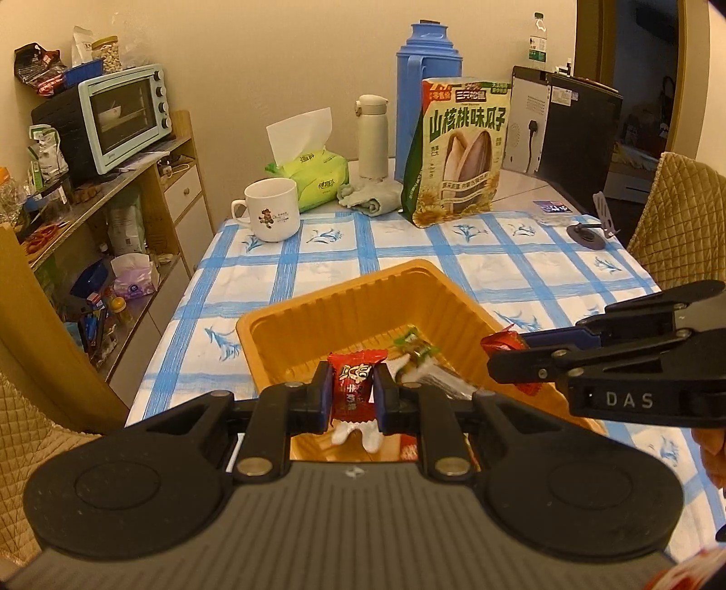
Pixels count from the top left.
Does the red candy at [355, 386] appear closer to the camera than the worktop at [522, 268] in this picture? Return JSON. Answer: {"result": true}
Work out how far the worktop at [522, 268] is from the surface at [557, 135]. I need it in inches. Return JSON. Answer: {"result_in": 25.8}
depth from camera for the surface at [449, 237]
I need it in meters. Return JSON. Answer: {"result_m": 0.527}
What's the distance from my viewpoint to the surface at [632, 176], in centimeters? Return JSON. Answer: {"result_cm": 234.2}
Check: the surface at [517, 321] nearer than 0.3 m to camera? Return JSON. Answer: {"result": false}
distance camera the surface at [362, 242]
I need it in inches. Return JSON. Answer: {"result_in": 20.5}
